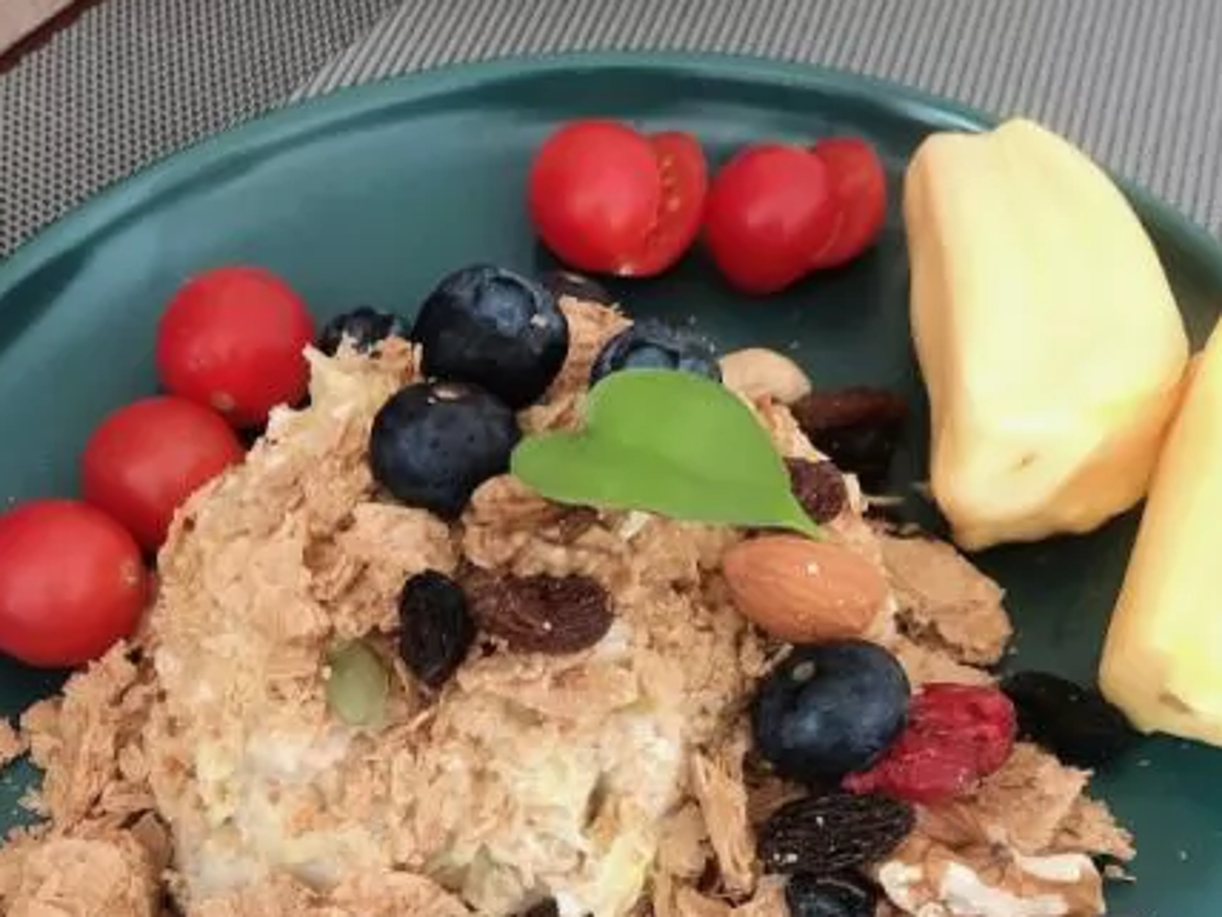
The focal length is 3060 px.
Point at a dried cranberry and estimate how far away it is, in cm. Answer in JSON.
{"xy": [943, 747], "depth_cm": 39.6}
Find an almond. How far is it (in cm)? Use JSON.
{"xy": [803, 587], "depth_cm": 39.3}
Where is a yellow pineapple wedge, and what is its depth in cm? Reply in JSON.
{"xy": [1037, 335], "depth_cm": 43.0}
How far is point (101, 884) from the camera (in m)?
0.395
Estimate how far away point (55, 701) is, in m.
0.424
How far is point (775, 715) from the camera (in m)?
0.394
